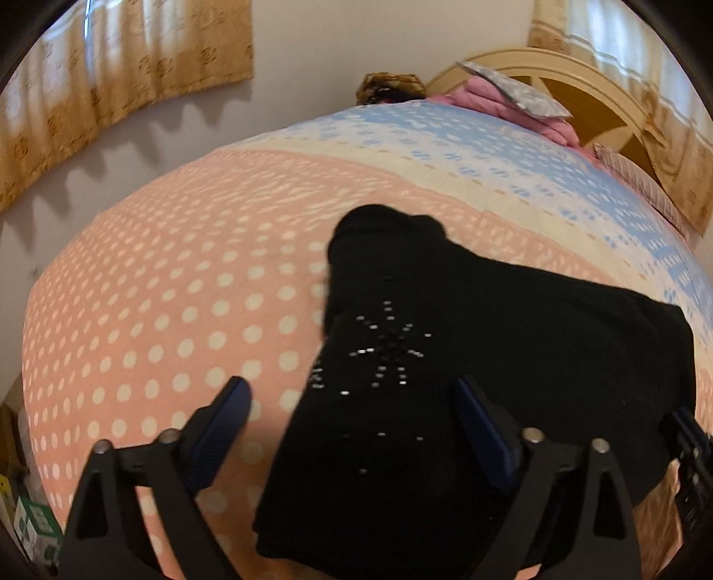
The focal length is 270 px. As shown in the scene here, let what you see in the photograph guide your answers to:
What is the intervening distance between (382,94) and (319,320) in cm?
152.2

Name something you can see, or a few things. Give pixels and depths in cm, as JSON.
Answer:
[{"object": "pink dotted bedspread", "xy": [156, 312], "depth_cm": 13.2}]

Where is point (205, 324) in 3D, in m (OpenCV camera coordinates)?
(-0.074, 0.010, 0.129)

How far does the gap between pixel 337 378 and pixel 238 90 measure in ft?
4.546

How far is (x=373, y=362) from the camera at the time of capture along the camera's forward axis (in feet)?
0.287

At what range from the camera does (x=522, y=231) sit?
202mm

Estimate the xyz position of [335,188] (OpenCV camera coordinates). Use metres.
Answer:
(-0.011, -0.104, 0.227)

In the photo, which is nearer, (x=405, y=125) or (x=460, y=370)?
(x=460, y=370)

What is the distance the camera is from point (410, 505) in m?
0.062

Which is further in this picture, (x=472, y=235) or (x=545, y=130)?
(x=545, y=130)

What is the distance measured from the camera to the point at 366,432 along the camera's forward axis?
7.4cm

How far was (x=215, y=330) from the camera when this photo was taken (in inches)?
5.00

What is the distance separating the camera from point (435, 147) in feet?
1.105

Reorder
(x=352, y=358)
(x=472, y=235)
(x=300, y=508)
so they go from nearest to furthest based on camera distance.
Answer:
(x=300, y=508), (x=352, y=358), (x=472, y=235)

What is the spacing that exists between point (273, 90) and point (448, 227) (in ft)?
4.589

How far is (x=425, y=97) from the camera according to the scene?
109.1 cm

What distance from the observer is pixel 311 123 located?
41.3 centimetres

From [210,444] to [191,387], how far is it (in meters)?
0.048
